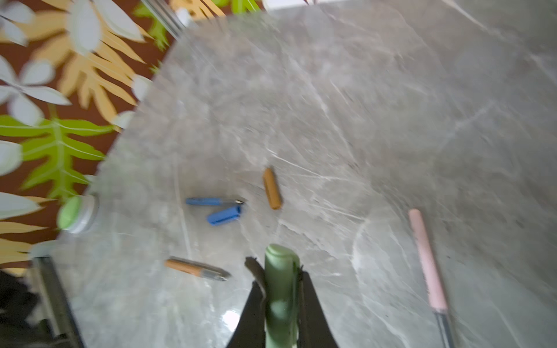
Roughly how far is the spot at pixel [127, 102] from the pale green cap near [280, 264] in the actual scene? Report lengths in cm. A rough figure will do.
Roughly 72 cm

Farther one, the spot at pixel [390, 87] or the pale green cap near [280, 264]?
The spot at pixel [390, 87]

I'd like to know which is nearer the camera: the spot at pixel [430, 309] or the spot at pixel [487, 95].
The spot at pixel [430, 309]

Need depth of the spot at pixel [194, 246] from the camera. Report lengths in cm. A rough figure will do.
Roughly 31 cm

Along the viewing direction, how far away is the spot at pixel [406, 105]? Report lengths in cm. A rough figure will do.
Roughly 24 cm

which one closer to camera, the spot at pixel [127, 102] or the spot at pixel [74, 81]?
The spot at pixel [74, 81]

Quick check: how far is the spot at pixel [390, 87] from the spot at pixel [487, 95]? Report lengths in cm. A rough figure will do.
Roughly 10 cm

